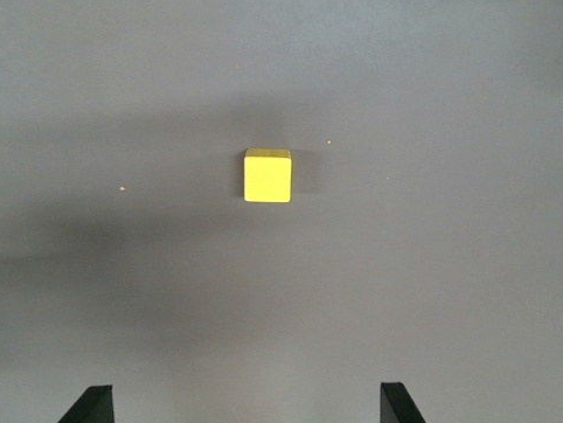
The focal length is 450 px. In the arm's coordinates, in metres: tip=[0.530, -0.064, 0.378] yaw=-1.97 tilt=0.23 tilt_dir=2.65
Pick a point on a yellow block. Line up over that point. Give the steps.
Yellow block: at (268, 167)
Where the gripper would land: (270, 174)
Offset right in the image ≈ -0.002 m
Offset up in the image ≈ 0.008 m
Image right, in the arm's axes = (cos(yaw), sin(yaw)) = (cos(-1.97), sin(-1.97)) = (-0.389, -0.921)
Image up, in the arm's axes = (-sin(yaw), cos(yaw)) = (0.921, -0.389)
Move = offset right × image right + offset up × image up = -0.002 × (-0.389, -0.921) + 0.008 × (0.921, -0.389) = (0.008, -0.001) m
Target = tip + move = (0.530, -0.064) + (0.008, -0.001) = (0.538, -0.065) m
Distance to move = √(0.008² + (-0.001)²) = 0.008 m
Lined up before the move (within 0.02 m)? 0.008 < 0.02, so yes
